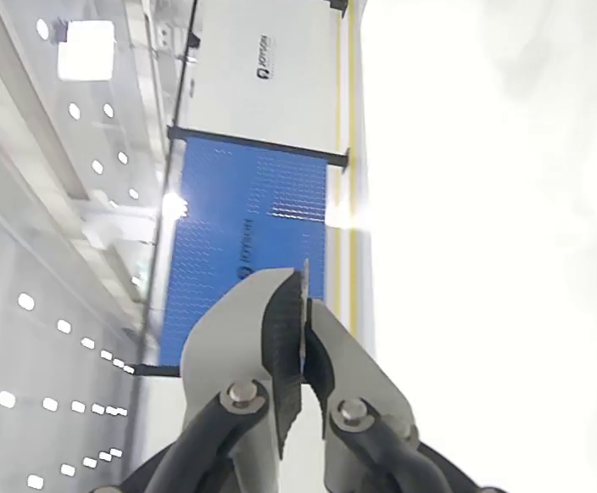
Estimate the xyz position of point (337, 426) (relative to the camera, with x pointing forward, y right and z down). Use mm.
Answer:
(81, 8, 38)

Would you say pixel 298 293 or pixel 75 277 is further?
pixel 75 277

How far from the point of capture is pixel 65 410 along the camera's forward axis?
5.425 metres

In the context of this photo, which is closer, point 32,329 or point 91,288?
point 32,329

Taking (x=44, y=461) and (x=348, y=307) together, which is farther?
(x=44, y=461)

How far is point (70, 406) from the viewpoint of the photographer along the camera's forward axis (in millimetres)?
5521

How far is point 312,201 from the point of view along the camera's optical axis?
8.460 feet

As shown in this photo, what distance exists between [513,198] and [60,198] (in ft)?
20.166

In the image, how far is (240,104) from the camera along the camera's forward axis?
270.0cm

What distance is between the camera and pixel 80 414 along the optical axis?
224.70 inches

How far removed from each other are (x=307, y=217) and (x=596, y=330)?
2343 millimetres

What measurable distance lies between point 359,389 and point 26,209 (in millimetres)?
6115

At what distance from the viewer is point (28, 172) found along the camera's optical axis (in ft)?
17.087

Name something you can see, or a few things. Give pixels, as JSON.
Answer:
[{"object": "thin silver metal key", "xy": [298, 280]}]

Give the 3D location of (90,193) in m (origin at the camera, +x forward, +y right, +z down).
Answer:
(5.925, -2.952, -0.740)

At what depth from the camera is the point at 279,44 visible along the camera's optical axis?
295.5cm

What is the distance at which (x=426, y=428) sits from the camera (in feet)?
1.090

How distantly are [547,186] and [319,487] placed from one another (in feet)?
6.891
